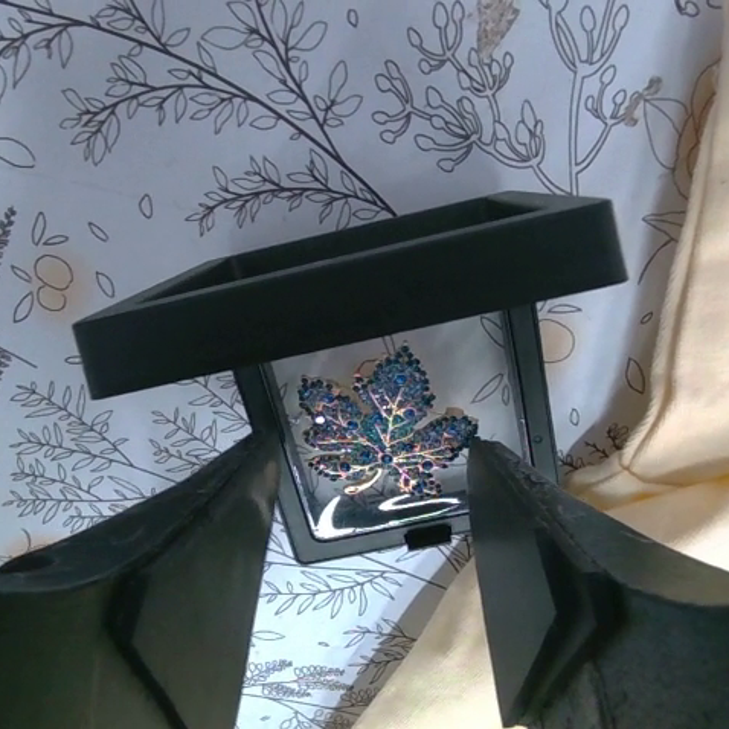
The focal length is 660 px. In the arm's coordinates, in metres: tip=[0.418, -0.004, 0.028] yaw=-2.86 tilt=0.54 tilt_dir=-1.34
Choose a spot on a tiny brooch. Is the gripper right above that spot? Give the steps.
Tiny brooch: at (363, 433)
Where the gripper would land: (368, 449)
Gap right in the picture ~ -0.001 m
Gap up in the picture ~ 0.003 m
Picture right, in the arm's axes = (cos(yaw), sin(yaw)) = (cos(-2.86), sin(-2.86)) = (-0.961, -0.278)
Picture up, in the arm's axes = (-sin(yaw), cos(yaw)) = (0.278, -0.961)
Move = gap right * picture right + gap up * picture up = -0.001 * (-0.961, -0.278) + 0.003 * (0.278, -0.961) = (0.002, -0.003) m
Goal = tip + move = (0.418, -0.004) + (0.002, -0.003) = (0.420, -0.007) m
Length of the move = sqrt(0.002**2 + (-0.003)**2) = 0.004 m
Lined up (within 0.02 m)? 0.004 < 0.02, so yes
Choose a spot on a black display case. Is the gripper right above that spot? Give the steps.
Black display case: at (333, 316)
Where the gripper would land: (368, 449)
Gap right in the picture ~ -0.005 m
Gap up in the picture ~ 0.046 m
Picture right, in the arm's axes = (cos(yaw), sin(yaw)) = (cos(-2.86), sin(-2.86)) = (-0.961, -0.278)
Picture up, in the arm's axes = (-sin(yaw), cos(yaw)) = (0.278, -0.961)
Move = gap right * picture right + gap up * picture up = -0.005 * (-0.961, -0.278) + 0.046 * (0.278, -0.961) = (0.018, -0.043) m
Goal = tip + move = (0.418, -0.004) + (0.018, -0.043) = (0.436, -0.047) m
Length of the move = sqrt(0.018**2 + (-0.043)**2) = 0.047 m
Lined up (within 0.02 m)? 0.047 >= 0.02, so no
